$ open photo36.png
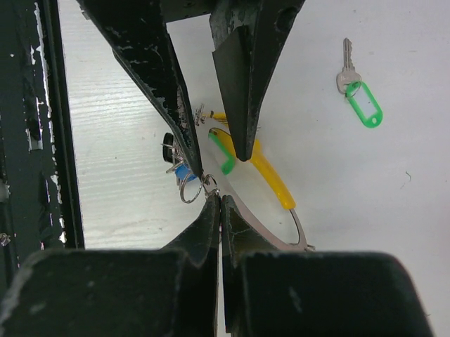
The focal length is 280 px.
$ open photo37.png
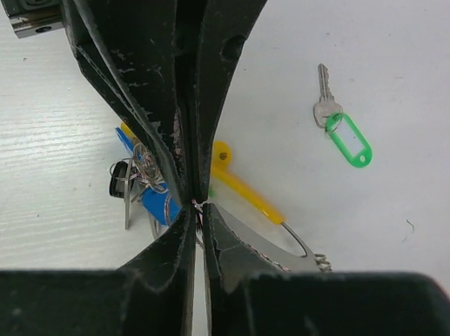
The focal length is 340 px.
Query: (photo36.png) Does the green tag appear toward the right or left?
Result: right
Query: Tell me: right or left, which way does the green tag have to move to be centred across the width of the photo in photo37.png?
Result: left
